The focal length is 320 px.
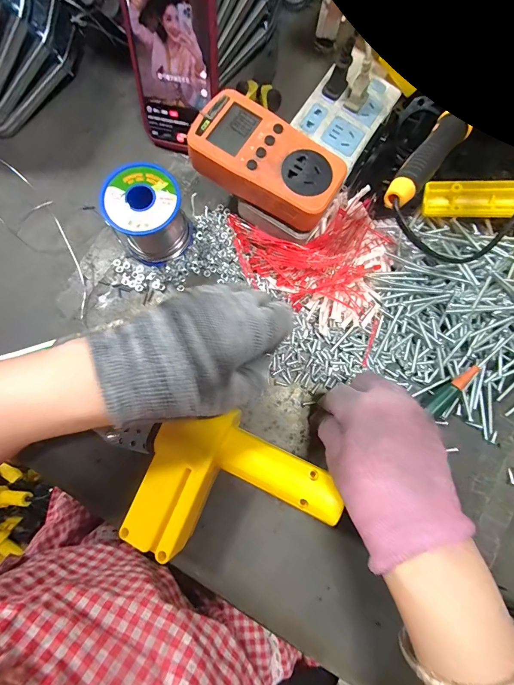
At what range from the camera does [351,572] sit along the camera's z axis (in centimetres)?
26.8

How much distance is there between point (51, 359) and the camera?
7.38 inches

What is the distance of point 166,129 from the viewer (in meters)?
0.338

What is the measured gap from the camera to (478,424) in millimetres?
297

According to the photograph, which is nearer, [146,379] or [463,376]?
[146,379]

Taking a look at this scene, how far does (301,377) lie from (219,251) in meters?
0.148

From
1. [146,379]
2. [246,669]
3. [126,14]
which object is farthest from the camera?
[126,14]

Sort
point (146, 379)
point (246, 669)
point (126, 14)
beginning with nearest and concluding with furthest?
point (146, 379), point (246, 669), point (126, 14)

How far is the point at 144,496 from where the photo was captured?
237mm

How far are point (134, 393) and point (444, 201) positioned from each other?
32.2 cm

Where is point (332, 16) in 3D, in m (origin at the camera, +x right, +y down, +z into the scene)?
(0.085, -0.365, 0.361)

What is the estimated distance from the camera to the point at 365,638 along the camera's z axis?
10.13 inches

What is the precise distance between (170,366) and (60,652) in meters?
0.164

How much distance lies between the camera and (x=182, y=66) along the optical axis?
291 millimetres

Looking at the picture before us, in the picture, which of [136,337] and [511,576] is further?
[511,576]

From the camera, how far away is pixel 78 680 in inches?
6.58

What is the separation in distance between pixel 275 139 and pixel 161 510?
304mm

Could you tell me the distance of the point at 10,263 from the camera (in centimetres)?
31.9

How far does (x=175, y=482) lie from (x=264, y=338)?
130 millimetres

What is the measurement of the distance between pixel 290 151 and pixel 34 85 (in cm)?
29.4

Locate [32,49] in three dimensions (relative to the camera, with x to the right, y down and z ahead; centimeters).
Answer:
(-22.2, -29.1, 32.0)

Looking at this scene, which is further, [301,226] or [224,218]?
[224,218]

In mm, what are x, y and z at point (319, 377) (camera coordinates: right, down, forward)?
(58, 32, 300)
